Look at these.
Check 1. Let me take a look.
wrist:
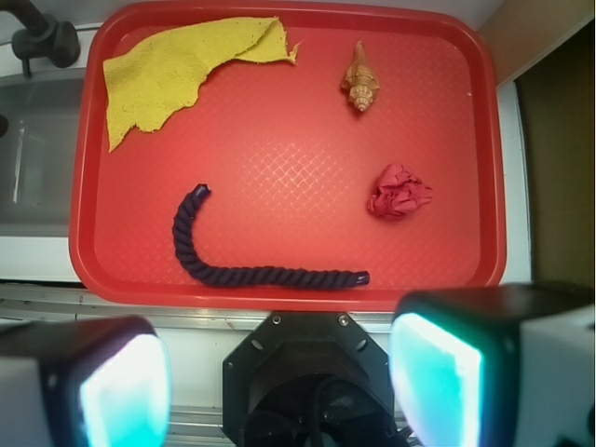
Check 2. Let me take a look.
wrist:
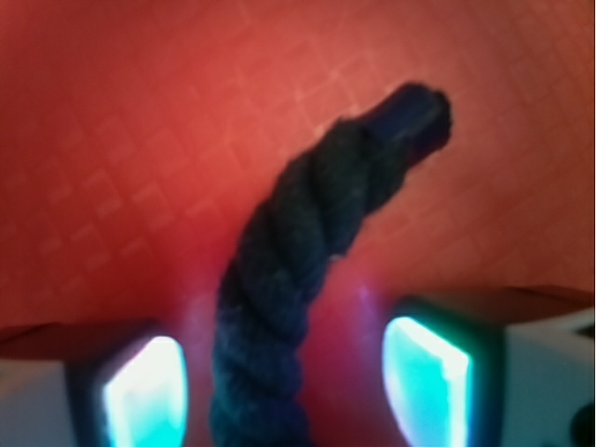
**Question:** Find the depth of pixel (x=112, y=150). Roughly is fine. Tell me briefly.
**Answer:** Roughly 6 cm.

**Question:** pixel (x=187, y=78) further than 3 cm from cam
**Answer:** Yes

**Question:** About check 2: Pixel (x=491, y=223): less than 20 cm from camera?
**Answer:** Yes

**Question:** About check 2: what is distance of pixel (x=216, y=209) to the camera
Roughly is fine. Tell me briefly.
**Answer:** 7 cm from the camera.

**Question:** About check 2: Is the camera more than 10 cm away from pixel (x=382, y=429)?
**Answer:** No

